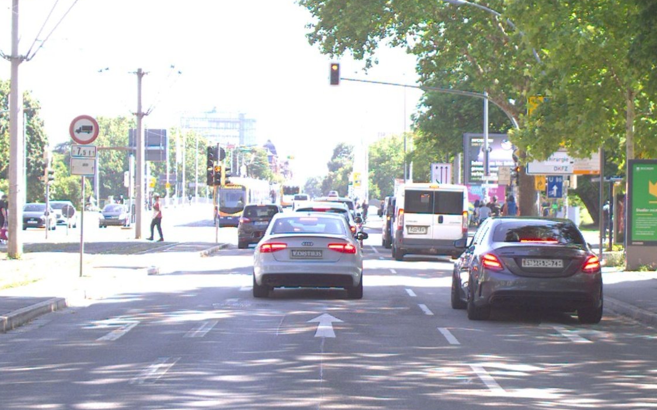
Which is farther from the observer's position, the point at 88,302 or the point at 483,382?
the point at 88,302

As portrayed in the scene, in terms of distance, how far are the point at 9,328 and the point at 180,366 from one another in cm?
591

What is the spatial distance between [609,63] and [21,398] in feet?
109

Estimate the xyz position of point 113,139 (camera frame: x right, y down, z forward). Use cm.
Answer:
(-417, -127, 3879)

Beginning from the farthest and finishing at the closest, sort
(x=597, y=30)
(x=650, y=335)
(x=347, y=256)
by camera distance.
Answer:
(x=597, y=30) > (x=347, y=256) > (x=650, y=335)

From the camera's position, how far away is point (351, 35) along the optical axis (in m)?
70.4

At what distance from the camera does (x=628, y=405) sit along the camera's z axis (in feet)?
52.7

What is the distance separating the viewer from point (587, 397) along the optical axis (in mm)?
16743

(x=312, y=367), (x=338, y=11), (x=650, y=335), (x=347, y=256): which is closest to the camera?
(x=312, y=367)

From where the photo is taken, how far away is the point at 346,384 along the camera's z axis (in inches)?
677

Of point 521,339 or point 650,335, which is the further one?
point 650,335

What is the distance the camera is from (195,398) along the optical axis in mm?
15957

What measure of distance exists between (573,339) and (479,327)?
2255 millimetres

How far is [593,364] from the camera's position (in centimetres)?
2020

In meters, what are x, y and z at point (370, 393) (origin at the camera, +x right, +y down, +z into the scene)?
(0.35, 1.54, 16.40)

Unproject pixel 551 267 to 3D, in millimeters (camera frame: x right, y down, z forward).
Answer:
(2930, 827, 26354)

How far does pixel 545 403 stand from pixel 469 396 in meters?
0.69

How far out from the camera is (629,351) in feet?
72.1

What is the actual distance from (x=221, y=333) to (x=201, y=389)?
7.65m

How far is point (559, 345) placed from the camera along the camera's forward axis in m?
23.0

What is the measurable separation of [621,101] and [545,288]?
21856mm

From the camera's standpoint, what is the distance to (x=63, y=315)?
28.7 meters
